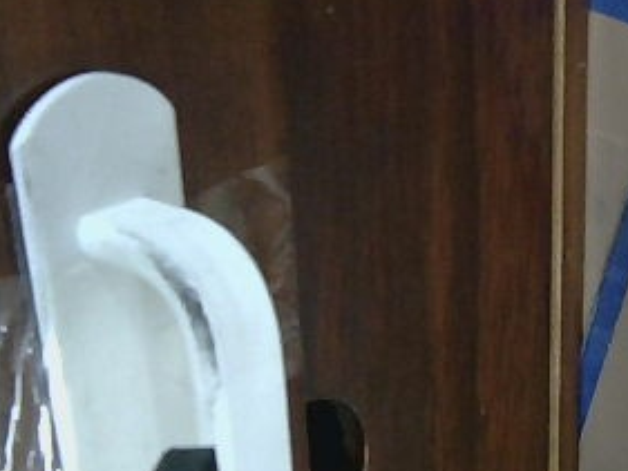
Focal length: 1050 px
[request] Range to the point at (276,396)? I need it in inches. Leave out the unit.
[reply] 6.5
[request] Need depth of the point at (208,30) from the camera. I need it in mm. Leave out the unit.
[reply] 188
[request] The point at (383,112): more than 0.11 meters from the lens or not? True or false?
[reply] True
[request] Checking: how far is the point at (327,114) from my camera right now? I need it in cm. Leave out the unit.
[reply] 21.5
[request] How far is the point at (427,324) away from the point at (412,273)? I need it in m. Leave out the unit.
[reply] 0.016
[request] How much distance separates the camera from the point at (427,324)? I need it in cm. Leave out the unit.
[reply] 25.5
